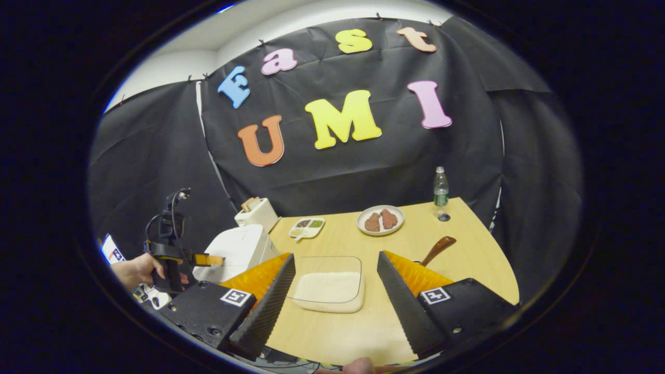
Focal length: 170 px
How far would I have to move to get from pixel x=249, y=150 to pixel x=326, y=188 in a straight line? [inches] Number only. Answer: 21.8
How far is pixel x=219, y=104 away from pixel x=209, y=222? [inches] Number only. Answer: 36.6
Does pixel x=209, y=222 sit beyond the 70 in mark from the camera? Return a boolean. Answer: false
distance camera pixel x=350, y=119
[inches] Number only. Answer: 31.7
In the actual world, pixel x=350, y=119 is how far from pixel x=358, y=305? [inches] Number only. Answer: 34.9
